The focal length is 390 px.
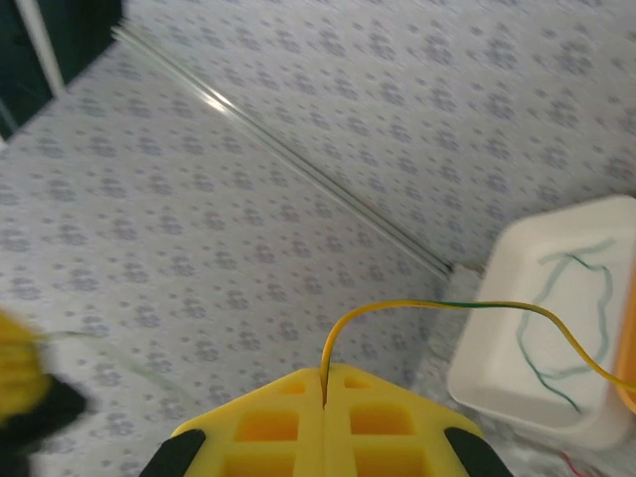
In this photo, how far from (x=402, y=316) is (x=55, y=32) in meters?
3.47

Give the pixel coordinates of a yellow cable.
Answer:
(446,305)

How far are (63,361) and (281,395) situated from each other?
745mm

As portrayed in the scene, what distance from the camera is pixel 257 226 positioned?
33.83 inches

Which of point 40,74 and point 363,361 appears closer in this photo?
point 363,361

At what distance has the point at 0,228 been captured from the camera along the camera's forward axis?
66.4cm

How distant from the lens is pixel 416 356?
944 millimetres

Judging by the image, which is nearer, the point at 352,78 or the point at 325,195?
the point at 352,78

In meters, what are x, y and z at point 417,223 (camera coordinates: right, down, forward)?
(0.240, -0.039, 0.945)

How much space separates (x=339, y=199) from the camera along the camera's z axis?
0.95 m

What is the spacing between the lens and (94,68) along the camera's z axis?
2.593 ft

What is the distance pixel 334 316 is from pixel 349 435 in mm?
835

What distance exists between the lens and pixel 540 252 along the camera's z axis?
0.73m

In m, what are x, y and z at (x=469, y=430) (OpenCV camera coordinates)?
(0.024, 0.031, 0.062)

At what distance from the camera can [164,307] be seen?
74.2cm

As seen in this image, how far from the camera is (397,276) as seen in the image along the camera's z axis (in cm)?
98.1

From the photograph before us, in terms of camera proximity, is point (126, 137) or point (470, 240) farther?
point (470, 240)

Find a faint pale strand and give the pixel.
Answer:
[120,359]

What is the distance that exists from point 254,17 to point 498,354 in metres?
0.73
